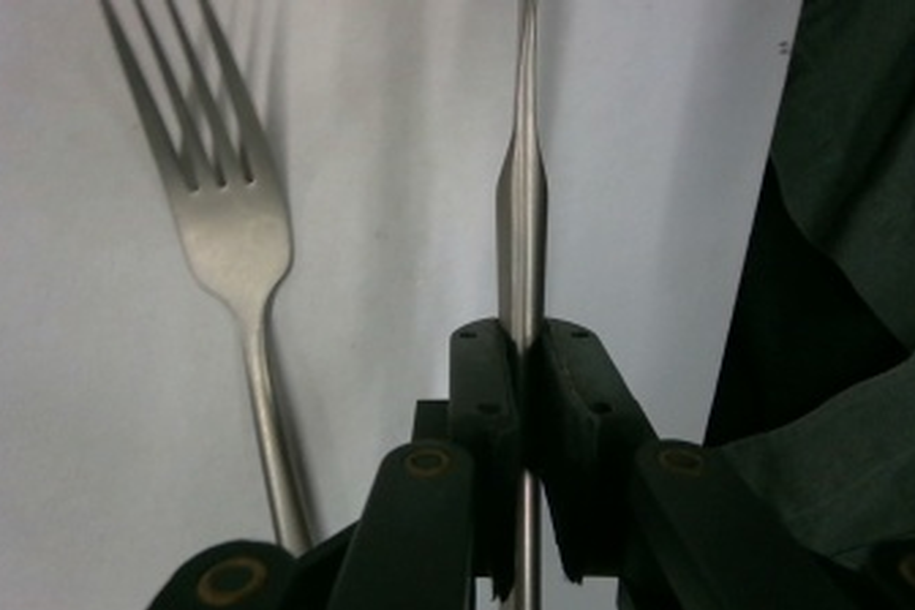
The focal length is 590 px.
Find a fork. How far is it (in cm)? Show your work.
Location: (219, 181)
Opposite edges: (197, 278), (290, 247)
Apparent span = sqrt((290 - 197)^2 + (278 - 247)^2) = 98 px
Actual span ≈ 2.2 cm
Depth = focal length * actual span / apparent span = 590 * 2.2 / 98 = 13.2 cm
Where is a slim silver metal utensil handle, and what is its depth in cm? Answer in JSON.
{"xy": [521, 194], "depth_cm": 9.7}
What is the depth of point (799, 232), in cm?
20.9
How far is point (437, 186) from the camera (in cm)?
13.5
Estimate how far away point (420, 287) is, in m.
0.137
